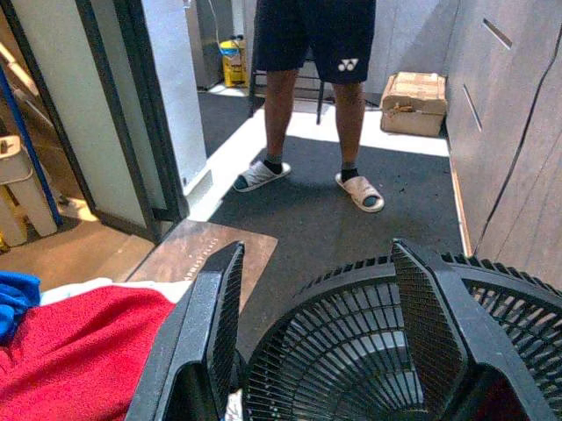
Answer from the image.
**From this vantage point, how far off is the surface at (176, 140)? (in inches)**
43.3 inches.

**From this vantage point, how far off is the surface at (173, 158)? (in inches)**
43.0 inches.

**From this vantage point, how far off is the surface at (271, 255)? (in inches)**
42.5 inches.

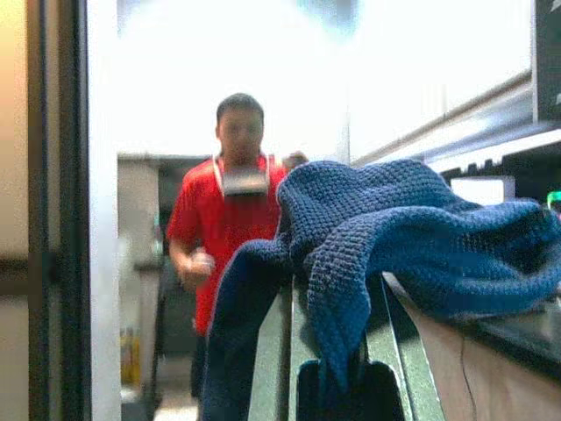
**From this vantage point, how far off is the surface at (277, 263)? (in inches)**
3.7 inches.

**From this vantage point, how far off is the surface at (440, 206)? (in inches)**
3.6 inches.

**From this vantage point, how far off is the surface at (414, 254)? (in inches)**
3.1 inches.

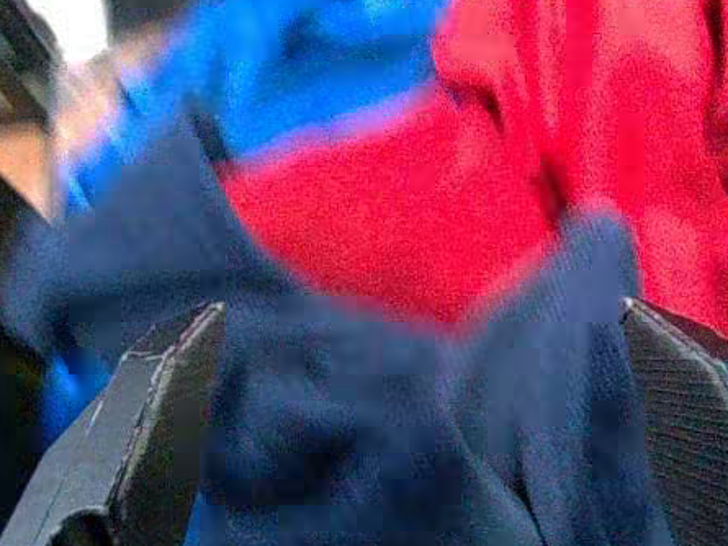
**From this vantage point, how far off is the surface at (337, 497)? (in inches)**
5.9 inches.

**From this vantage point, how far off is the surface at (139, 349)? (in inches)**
3.6 inches.

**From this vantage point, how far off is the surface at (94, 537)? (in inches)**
2.7 inches.

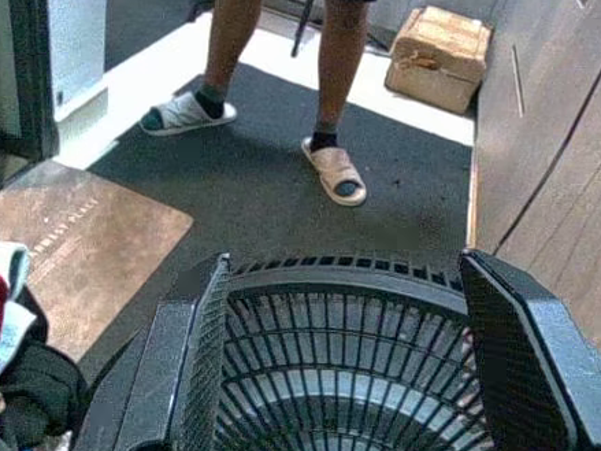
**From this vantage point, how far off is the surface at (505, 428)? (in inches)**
3.5 inches.

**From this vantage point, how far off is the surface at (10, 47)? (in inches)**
38.5 inches.

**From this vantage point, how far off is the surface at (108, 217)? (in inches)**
42.0 inches.

